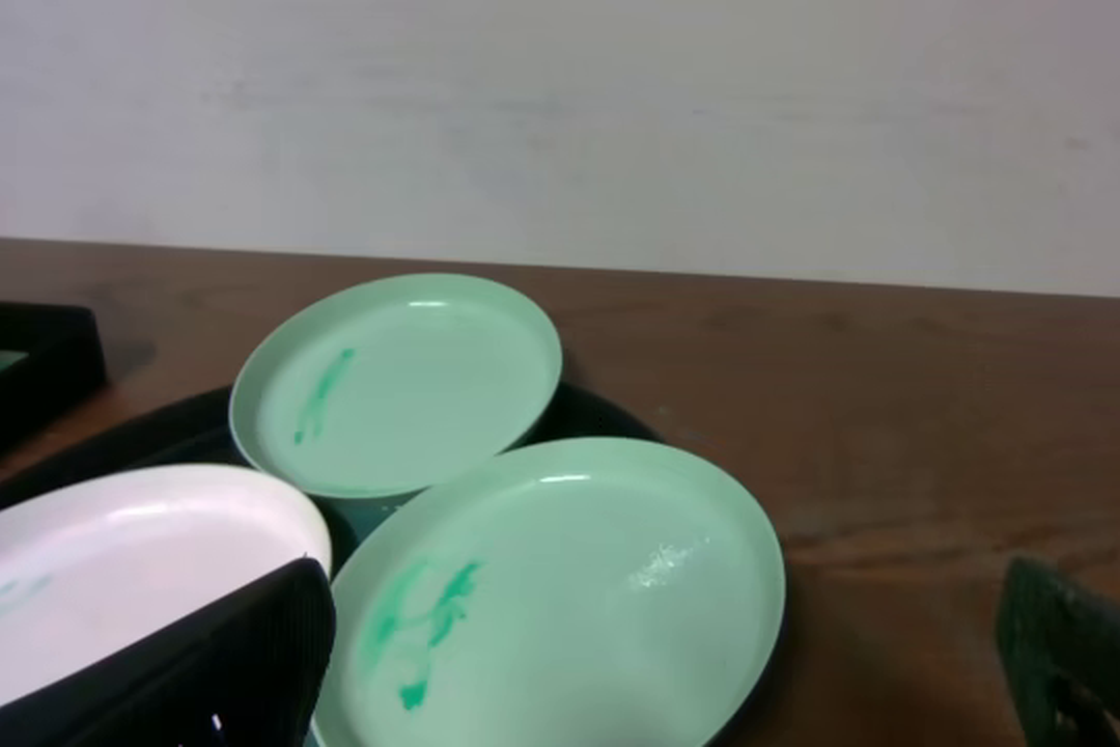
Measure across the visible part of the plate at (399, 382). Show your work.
True span ≈ 18.3 cm
Edge pixels: (242, 450), (547, 319)
Apparent span = √((547 − 242)² + (450 − 319)²) = 332 px
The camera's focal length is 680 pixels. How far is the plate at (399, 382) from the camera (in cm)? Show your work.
Distance = focal length × true span / apparent span = 680 × 18.3 / 332 = 37.5 cm
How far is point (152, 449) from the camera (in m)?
0.368
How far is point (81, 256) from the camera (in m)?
0.652
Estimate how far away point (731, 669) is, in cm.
25.4
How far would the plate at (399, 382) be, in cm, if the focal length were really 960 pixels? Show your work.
Distance = focal length × true span / apparent span = 960 × 18.3 / 332 = 52.9 cm
